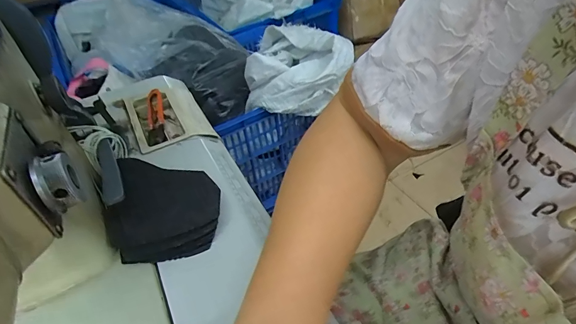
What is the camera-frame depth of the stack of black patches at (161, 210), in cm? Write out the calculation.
Edges: (103, 211), (219, 211)
Actual size across the view ≈ 12.3 cm
Size in pixels = 219 − 103 = 116 px
Focal length ≈ 360 px
Distance = focal length × actual size ÷ size in pixels = 360 × 12.3 ÷ 116 = 38.2 cm
